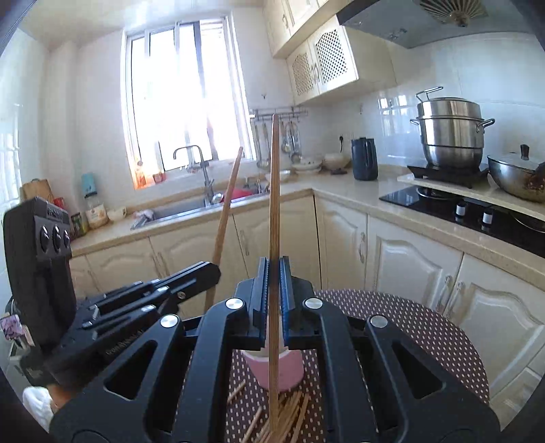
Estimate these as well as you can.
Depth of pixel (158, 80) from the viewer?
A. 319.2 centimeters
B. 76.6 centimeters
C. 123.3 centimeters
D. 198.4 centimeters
C.
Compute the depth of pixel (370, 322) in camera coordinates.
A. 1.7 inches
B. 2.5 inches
B.
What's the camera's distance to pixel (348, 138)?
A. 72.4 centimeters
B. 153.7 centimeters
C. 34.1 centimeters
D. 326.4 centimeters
B.
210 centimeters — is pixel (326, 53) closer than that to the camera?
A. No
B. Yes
B.
